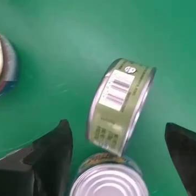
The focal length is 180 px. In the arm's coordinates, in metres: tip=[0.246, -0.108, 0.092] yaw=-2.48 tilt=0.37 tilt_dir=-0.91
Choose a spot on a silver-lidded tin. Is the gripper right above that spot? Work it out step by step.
Silver-lidded tin: pixel (106, 178)
Spot straight below the gripper: (120, 127)
Error right in the image ≈ -0.008 m
Error up in the image ≈ -0.056 m
Image right, in the arm's axes = (cos(yaw), sin(yaw)) = (cos(-2.48), sin(-2.48)) = (-0.789, -0.614)
Image up, in the arm's axes = (-sin(yaw), cos(yaw)) = (0.614, -0.789)
Move = error right × image right + error up × image up = -0.008 × (-0.789, -0.614) + (-0.056) × (0.614, -0.789) = (-0.028, 0.049) m
Goal = tip + move = (0.246, -0.108) + (-0.028, 0.049) = (0.218, -0.059) m
Distance to move = √((-0.028)² + 0.049²) = 0.056 m
Lined up (within 0.02 m)? 0.056 ≥ 0.02, so no
